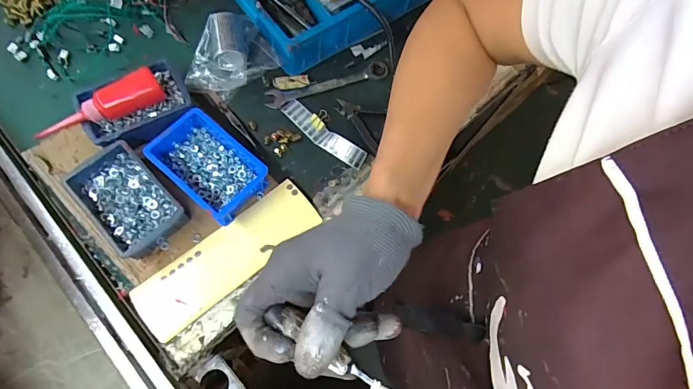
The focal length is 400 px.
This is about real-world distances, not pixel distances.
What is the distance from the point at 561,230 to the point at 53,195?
0.633 m

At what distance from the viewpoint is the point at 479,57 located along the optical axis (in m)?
0.305

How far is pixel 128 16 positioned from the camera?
651 mm

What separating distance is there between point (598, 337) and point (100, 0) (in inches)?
32.36

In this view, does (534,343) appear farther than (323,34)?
No

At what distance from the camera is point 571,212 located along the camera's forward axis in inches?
7.45

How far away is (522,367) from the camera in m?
0.220

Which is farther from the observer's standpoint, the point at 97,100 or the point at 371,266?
the point at 97,100

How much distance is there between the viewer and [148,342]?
51.0cm

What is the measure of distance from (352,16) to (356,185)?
258 millimetres

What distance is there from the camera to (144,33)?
65.6 cm

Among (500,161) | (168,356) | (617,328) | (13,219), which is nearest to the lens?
(617,328)

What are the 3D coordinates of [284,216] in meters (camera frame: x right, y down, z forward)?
(-0.089, 0.032, 0.570)

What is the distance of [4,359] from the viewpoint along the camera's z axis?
0.501 meters

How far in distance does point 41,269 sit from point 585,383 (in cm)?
63.5

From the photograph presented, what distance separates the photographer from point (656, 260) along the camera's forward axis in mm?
161

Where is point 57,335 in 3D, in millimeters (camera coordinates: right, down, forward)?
(-374, 183, 516)

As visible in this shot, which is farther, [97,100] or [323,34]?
[323,34]

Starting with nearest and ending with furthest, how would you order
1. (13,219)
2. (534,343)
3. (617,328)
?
(617,328) < (534,343) < (13,219)

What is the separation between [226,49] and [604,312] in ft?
1.937

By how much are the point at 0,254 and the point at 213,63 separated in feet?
1.307

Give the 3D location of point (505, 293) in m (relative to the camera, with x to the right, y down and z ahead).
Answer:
(0.094, 0.058, 0.235)

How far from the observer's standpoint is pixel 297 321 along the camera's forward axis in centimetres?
23.8
